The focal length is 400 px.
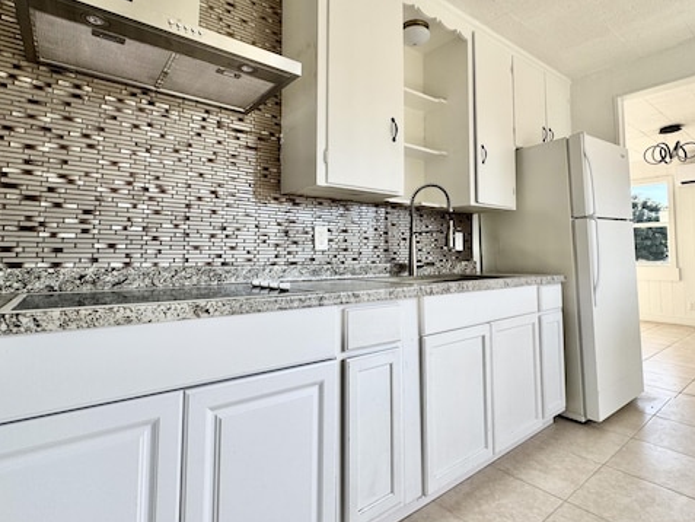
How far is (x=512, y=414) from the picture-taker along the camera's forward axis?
197cm

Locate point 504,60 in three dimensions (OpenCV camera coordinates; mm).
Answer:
(1043, -1331, 2557)

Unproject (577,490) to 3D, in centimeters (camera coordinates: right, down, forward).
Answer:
(97, 95, 174)

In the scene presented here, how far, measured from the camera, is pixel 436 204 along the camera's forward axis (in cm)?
243

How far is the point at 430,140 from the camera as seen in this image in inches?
99.6

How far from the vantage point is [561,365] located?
2.30 metres

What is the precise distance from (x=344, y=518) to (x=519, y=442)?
117cm

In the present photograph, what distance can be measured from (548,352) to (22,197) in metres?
2.41

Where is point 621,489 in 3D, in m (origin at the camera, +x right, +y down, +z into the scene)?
(1.15, 0.95, 1.74)

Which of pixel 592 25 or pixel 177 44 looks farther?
pixel 592 25

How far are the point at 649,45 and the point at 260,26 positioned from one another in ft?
8.54

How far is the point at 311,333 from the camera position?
122cm

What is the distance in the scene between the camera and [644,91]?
276cm

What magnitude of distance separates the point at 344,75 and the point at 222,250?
93 centimetres

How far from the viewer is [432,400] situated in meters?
1.59

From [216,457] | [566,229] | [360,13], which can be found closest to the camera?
[216,457]

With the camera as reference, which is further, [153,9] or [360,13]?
[360,13]

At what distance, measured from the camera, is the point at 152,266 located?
4.99ft

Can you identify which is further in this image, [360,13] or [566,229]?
[566,229]

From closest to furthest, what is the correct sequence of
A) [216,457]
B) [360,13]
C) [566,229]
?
[216,457], [360,13], [566,229]

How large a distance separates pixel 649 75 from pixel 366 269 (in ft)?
8.24

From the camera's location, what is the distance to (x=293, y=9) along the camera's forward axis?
183 centimetres

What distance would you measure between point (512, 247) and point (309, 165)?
1.64 meters
